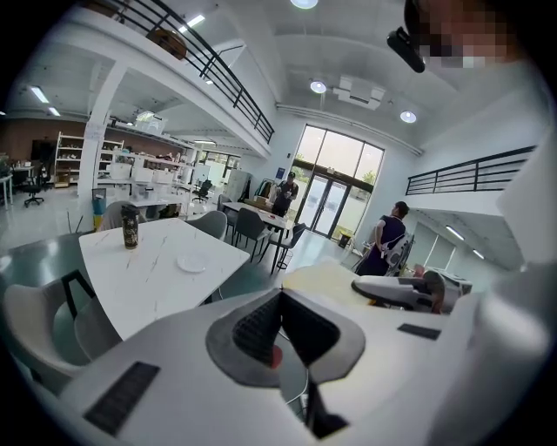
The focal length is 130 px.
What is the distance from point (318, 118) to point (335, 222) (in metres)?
4.26

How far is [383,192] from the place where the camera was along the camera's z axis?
4201mm

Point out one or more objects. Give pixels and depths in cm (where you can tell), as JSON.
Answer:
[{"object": "windows", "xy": [367, 164]}, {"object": "table", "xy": [140, 282]}, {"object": "plate", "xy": [192, 263], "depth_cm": 50.8}]

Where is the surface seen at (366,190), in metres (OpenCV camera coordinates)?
(3.428, -1.357, 4.497)

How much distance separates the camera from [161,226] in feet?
2.19

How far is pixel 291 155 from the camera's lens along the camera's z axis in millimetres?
4802

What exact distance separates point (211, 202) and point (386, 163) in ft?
23.74

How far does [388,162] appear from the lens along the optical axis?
3946 mm

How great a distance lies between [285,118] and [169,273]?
20.777 ft

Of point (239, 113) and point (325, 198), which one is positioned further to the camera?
point (325, 198)

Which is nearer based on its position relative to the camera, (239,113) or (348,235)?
(239,113)

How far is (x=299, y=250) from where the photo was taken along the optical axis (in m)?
3.13

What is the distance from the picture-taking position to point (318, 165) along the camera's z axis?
4.87m

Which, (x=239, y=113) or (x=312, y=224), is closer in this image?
(x=239, y=113)

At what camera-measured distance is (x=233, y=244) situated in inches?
85.85

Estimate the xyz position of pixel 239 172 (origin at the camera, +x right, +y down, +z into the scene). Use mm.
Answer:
(-1550, -2065, 4888)

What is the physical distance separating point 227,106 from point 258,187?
315.5cm

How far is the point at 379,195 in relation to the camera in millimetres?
4267
